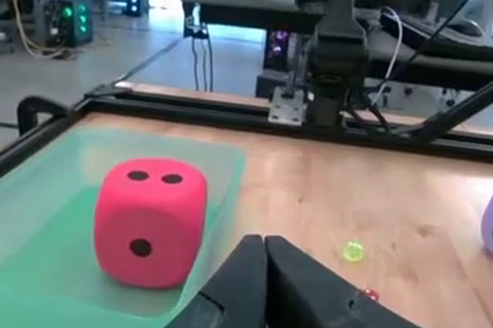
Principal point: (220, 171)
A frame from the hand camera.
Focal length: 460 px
To reach the red die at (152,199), what x, y, z offset in cm should be added to the fingertip position? Axes are the camera's: x right, y down, z forward.
(-5.8, 0.1, 21.5)
